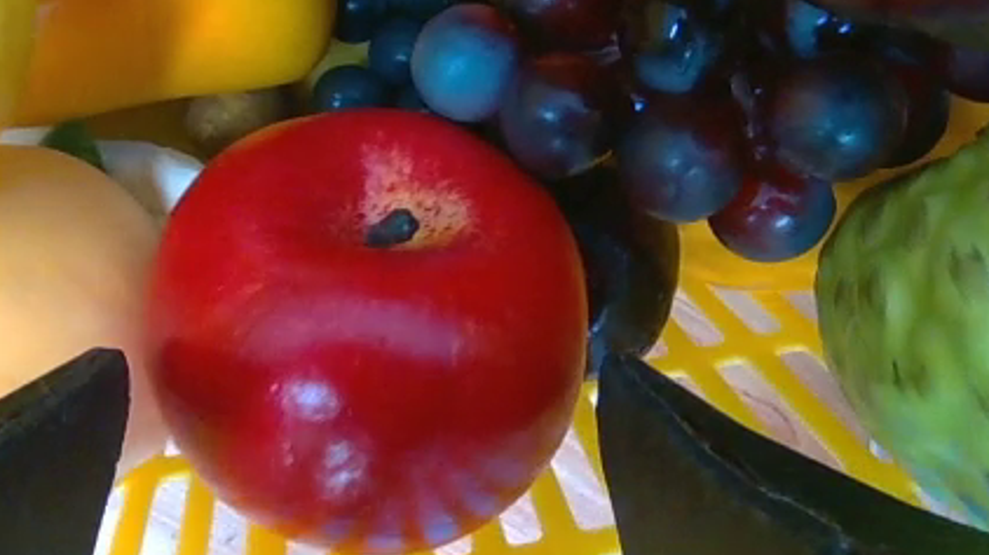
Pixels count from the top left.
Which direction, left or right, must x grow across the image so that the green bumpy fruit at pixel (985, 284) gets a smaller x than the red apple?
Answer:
Left.
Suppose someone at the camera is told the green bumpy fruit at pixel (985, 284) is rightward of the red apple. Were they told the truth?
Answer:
Yes.
